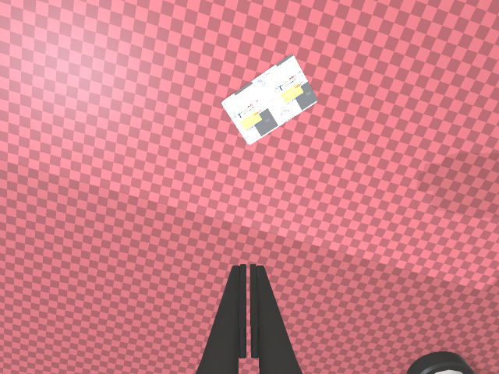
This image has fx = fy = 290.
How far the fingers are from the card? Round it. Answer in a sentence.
The gap from the gripper tips to the card is around 0.24 metres.

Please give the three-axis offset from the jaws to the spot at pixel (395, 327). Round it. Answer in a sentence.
For the tool tip to get to the spot at pixel (395, 327), move it 0.21 metres right, 0.27 metres down and 0.23 metres forward.

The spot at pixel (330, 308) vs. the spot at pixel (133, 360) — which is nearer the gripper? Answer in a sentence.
Weighing the spot at pixel (330, 308) against the spot at pixel (133, 360), the one closer to the hand is the spot at pixel (330, 308).

